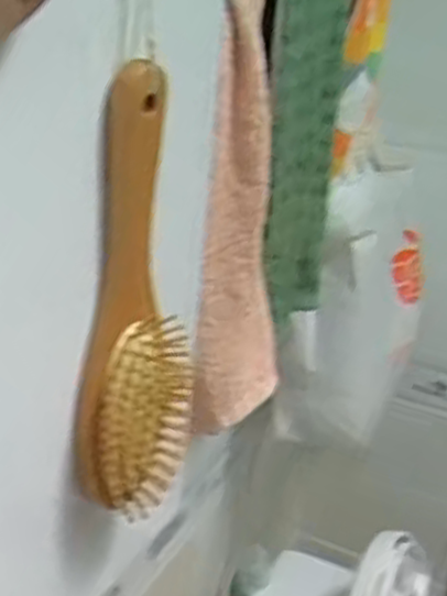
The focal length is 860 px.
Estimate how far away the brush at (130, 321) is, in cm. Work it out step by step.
Edges: (160, 67), (121, 512)
Real span across the view ≈ 19.9 cm
Apparent span = sqrt((160 - 121)^2 + (512 - 67)^2) = 447 px
Distance = focal length * real span / apparent span = 860 * 19.9 / 447 = 38.3 cm
